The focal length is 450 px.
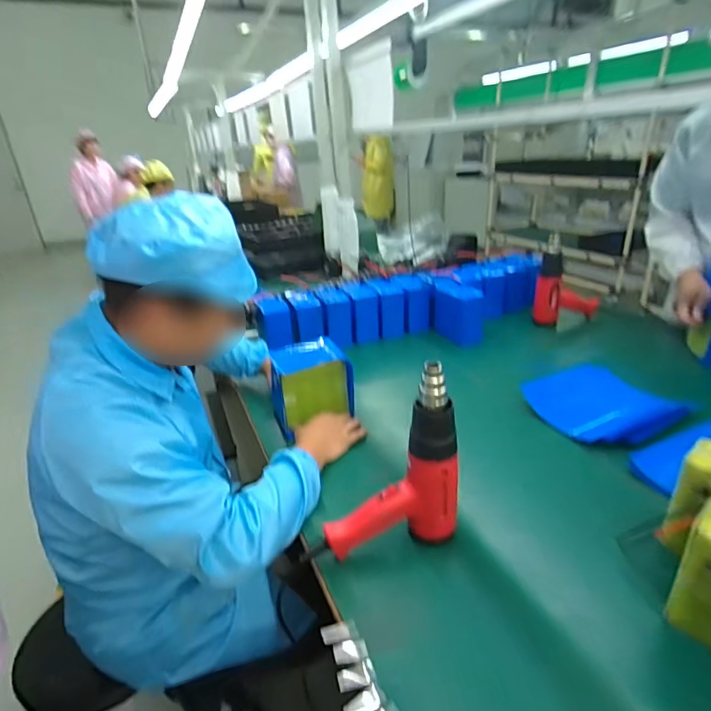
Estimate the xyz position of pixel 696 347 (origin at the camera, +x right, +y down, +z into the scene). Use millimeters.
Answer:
(882, -20, 1166)

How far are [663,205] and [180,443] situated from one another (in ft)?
4.303

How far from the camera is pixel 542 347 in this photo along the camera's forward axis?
1.384 meters

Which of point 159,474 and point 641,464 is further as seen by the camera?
point 641,464

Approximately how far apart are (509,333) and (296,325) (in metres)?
0.685

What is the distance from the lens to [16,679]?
845mm

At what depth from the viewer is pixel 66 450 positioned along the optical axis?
57.2 centimetres

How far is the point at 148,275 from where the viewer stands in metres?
0.586

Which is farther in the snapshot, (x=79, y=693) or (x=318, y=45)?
(x=318, y=45)

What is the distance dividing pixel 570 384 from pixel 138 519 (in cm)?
96.0

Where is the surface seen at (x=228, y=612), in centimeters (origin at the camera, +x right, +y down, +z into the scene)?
(-22.9, 46.4, 81.3)

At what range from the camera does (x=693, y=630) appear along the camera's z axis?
51.3 centimetres

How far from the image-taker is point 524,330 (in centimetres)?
141.1

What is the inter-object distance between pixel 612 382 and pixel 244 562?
830 mm

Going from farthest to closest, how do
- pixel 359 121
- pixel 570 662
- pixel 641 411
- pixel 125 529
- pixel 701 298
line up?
pixel 359 121 > pixel 701 298 > pixel 641 411 > pixel 125 529 > pixel 570 662

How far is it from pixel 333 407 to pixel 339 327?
0.383 meters

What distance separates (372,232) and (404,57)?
749 millimetres

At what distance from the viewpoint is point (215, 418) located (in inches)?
56.94

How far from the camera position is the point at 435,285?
4.337 ft

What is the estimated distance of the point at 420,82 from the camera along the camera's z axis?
3.903 feet

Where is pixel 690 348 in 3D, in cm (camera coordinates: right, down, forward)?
(89.3, -1.8, 120.3)

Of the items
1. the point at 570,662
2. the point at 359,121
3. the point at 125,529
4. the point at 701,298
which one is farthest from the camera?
the point at 359,121

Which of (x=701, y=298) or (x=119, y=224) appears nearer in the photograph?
(x=119, y=224)
